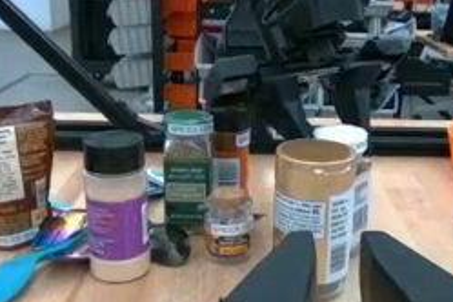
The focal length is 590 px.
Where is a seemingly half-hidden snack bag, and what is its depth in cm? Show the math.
Pixel: (8, 131)
Edge pixels: (1, 108), (21, 245)
Size in pixels = sqrt((21 - 1)^2 + (245 - 108)^2) = 138 px
Actual size ≈ 11.3 cm
Distance from the camera = focal length * actual size / size in pixels = 590 * 11.3 / 138 = 48.3 cm
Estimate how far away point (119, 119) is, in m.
0.727
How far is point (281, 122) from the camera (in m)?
0.488
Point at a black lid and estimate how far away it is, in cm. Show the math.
Pixel: (113, 148)
Edge pixels: (84, 152), (142, 152)
Size in pixels = 142 - 84 = 58 px
Actual size ≈ 4.1 cm
Distance from the camera = focal length * actual size / size in pixels = 590 * 4.1 / 58 = 41.7 cm
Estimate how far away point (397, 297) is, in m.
0.082
